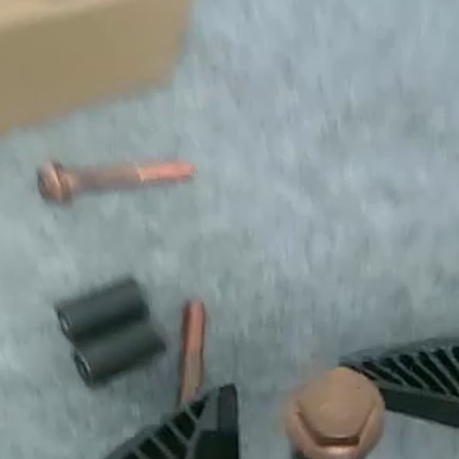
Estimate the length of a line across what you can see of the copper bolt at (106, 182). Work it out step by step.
True size ≈ 5.9 cm
Edge pixels: (38, 181), (162, 183)
Apparent size = √((162 − 38)² + (183 − 181)²) = 124 px
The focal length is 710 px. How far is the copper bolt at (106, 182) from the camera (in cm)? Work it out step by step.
Distance = focal length × true size / apparent size = 710 × 5.9 / 124 = 33.8 cm
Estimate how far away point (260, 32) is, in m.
0.42
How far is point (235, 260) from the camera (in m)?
0.34
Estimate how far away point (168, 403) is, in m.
0.30
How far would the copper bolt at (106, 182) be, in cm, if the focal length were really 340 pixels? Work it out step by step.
Distance = focal length × true size / apparent size = 340 × 5.9 / 124 = 16.2 cm
